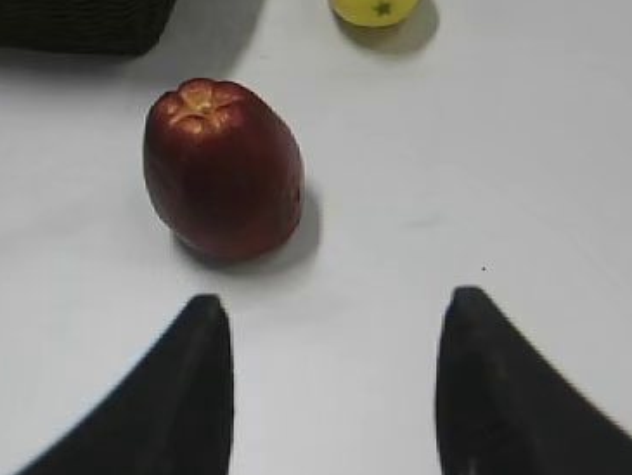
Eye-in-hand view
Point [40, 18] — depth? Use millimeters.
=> I'd estimate 482 mm.
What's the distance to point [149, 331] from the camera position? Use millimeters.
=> 400 mm from the camera.
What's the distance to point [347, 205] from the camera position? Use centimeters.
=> Roughly 42.7 cm.
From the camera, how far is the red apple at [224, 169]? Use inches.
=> It's roughly 14.2 in from the lens.
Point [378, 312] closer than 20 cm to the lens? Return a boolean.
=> False
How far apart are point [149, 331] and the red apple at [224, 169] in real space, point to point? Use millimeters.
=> ~91 mm
